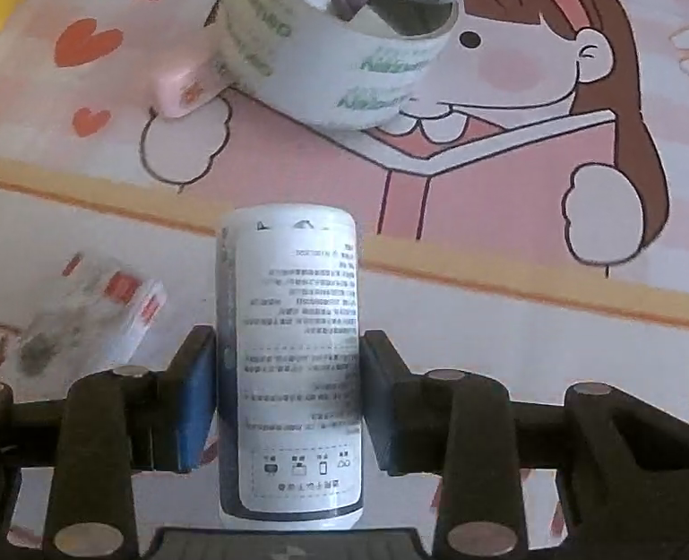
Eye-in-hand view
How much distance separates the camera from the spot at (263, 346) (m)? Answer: About 0.128 m.
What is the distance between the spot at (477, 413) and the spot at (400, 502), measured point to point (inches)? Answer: Roughly 4.0 in in a straight line.
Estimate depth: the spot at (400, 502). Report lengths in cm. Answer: Its depth is about 18.1 cm.
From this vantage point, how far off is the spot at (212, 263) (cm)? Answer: 22.4 cm from the camera.
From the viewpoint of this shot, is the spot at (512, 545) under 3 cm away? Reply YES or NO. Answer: NO
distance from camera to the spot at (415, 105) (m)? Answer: 0.258 m, roughly.
